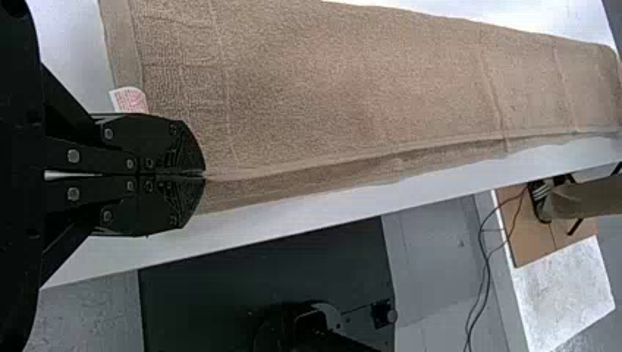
Judging by depth only, is pixel (537,41) nearer to the viewer than pixel (492,335)?
1. Yes 2. No
Answer: 1
Tell me the distance from the viewpoint to pixel (225,30).
1. 0.95 meters 2. 0.48 meters 3. 0.24 meters 4. 0.12 meters
Answer: 3
What is the distance between pixel (389,235) and pixel (537,41), measured point to point?
1. 0.97 meters 2. 0.49 meters
Answer: 1
Of pixel (389,235) and pixel (254,162), which has the smaller depth?
1. pixel (254,162) 2. pixel (389,235)
Answer: 1
Which of pixel (543,242) and pixel (392,239) is at the greater distance from the camera?
1. pixel (543,242) 2. pixel (392,239)
Answer: 1
